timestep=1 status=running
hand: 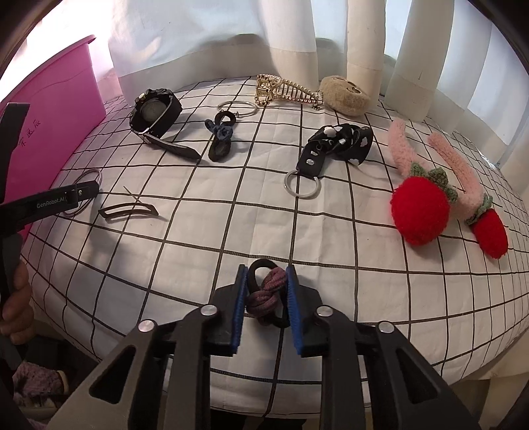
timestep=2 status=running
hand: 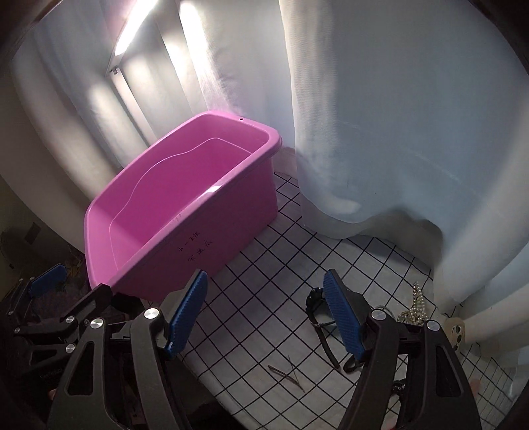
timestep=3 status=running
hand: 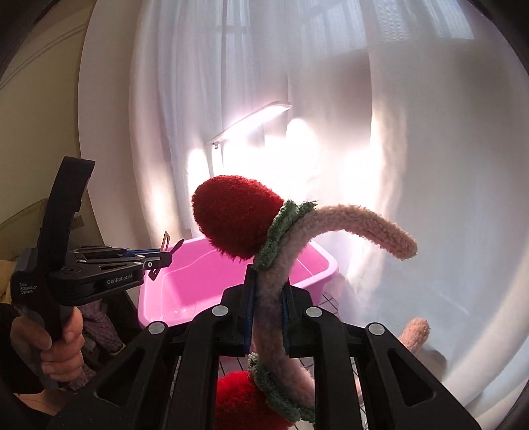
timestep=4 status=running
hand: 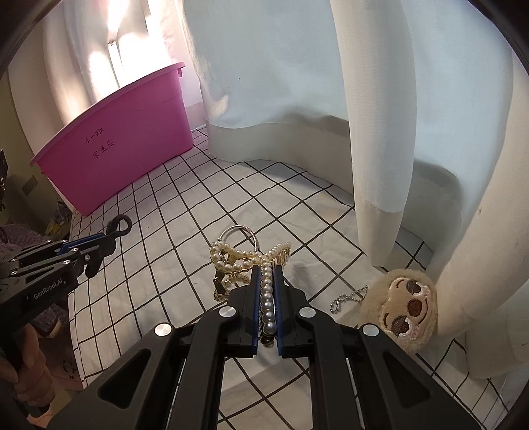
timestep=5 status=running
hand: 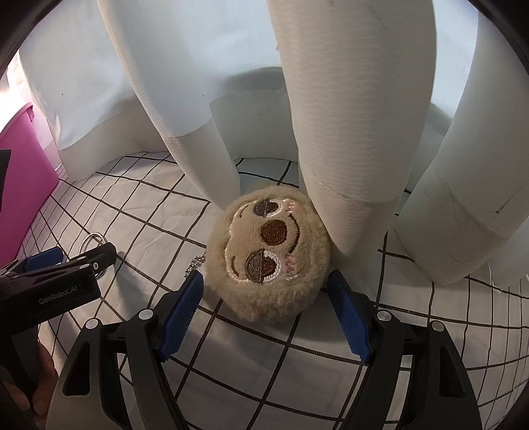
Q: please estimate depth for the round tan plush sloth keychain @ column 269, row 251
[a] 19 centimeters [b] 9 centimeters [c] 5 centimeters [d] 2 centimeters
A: b
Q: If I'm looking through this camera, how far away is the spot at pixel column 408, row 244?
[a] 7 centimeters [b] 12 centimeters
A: b
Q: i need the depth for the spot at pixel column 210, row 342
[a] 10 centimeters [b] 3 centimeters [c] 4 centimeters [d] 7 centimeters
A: a
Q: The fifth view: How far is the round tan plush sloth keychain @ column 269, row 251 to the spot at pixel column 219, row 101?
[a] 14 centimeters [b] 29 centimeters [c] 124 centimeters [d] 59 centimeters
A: a
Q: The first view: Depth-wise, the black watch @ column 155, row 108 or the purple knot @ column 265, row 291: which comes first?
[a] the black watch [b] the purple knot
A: b
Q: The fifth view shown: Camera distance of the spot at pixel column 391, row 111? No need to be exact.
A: 4 centimeters.
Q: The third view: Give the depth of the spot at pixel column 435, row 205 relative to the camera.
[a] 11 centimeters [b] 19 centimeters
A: b
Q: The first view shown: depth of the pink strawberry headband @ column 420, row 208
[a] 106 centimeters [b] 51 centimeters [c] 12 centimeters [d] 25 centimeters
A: c
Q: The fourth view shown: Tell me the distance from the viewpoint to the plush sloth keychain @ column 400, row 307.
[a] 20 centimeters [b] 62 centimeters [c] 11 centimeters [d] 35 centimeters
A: c
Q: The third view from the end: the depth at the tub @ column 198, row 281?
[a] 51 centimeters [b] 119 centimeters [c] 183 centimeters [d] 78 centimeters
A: a
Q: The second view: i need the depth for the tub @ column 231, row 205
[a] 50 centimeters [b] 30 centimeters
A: b
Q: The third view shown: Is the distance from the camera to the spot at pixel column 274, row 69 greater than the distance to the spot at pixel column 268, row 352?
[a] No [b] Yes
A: b
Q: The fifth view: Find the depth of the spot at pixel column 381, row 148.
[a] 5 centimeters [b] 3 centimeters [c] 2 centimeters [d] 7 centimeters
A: a
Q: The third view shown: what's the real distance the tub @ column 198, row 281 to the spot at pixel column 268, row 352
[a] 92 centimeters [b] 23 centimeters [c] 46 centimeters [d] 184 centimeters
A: c
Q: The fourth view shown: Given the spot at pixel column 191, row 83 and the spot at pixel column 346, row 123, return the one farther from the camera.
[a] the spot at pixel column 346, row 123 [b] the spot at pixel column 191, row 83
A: b
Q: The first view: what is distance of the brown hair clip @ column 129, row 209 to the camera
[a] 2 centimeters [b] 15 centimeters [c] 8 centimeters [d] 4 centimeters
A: b
